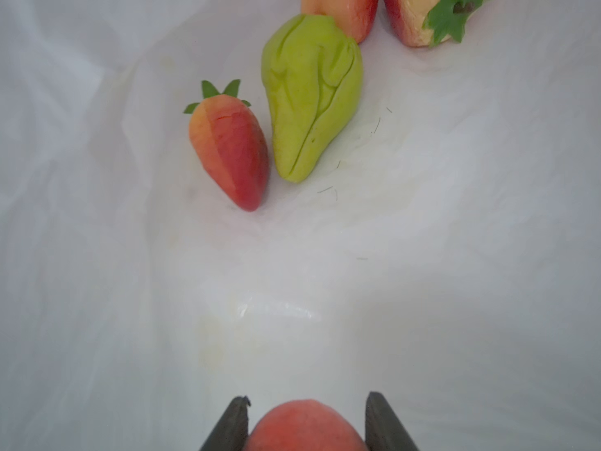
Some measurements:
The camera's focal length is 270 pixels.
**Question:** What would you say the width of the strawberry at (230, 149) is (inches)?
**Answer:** ~1.8 in

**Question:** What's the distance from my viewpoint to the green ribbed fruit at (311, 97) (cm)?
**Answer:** ~16.8 cm

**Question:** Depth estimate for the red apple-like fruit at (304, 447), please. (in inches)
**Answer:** ~2.9 in

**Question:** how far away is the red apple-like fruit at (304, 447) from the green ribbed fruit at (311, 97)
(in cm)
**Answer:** ~16.7 cm

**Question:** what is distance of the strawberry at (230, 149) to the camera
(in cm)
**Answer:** ~17.0 cm

